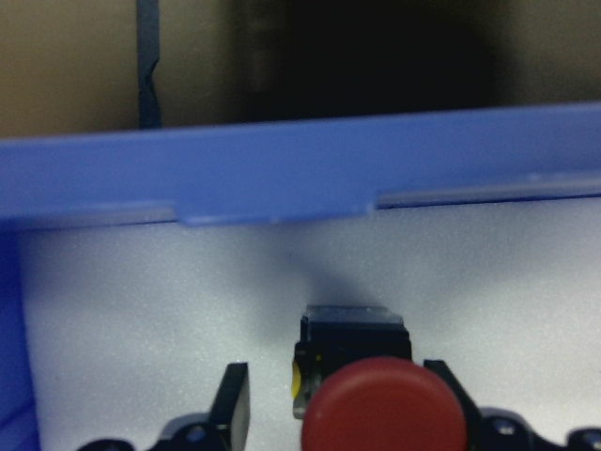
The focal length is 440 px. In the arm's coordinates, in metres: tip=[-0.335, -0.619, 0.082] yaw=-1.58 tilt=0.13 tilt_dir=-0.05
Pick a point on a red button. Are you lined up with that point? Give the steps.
Red button: pixel (380, 403)
Spot straight below the gripper: (334, 382)
Gap right in the image ≈ 0.010 m
Gap up in the image ≈ 0.007 m (as if seen from straight overhead; perspective puts the point's pixel below the landing spot)
Image right, in the arm's axes = (cos(yaw), sin(yaw)) = (cos(-1.58), sin(-1.58)) = (-0.009, -1.000)
Image up, in the arm's axes = (-sin(yaw), cos(yaw)) = (1.000, -0.009)
Move = gap right × image right + gap up × image up = 0.010 × (-0.009, -1.000) + 0.007 × (1.000, -0.009) = (0.007, -0.010) m
New position = tip + move = (-0.335, -0.619) + (0.007, -0.010) = (-0.328, -0.629) m
Length of the move = √(0.007² + (-0.010)²) = 0.012 m
Lined up (within 0.02 m)? 0.012 < 0.02, so yes
